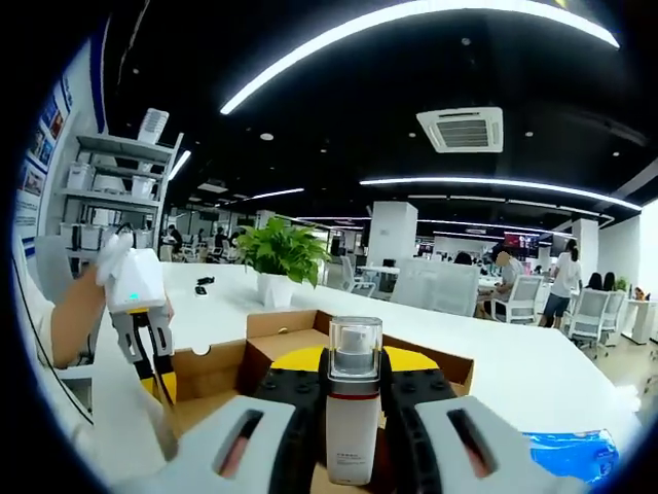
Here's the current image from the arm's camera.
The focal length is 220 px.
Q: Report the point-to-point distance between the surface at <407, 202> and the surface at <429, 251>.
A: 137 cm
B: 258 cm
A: A
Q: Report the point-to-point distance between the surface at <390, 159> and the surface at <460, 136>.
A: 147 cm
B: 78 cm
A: A
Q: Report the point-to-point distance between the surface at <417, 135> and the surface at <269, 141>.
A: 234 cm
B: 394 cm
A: A
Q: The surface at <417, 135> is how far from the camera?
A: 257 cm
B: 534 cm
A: A
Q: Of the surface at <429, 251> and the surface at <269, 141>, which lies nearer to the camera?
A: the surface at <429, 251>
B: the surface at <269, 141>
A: B
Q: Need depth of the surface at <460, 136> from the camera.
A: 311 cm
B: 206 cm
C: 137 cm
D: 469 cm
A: B
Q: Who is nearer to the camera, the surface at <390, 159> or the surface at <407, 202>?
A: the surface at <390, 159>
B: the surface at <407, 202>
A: A
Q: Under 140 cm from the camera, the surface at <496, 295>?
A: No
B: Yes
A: A
